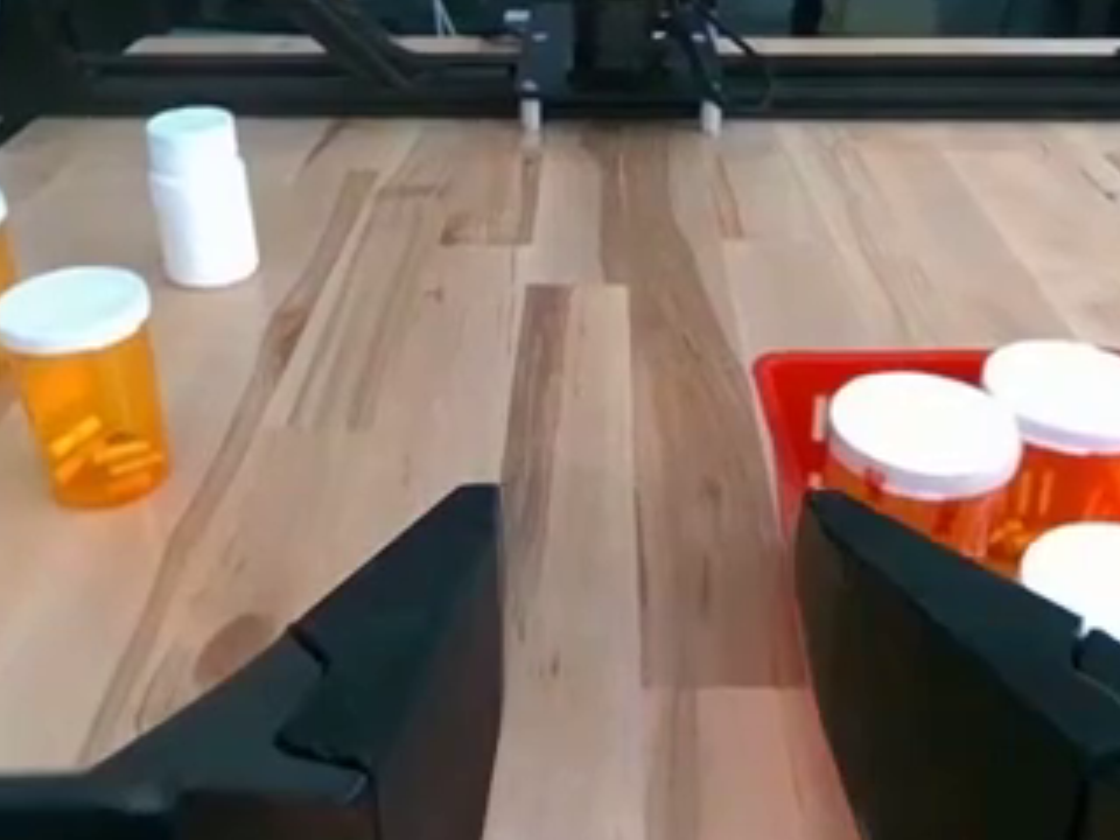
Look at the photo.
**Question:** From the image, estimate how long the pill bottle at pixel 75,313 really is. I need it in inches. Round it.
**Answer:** 3

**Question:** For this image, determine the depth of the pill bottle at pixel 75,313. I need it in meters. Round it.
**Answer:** 0.34

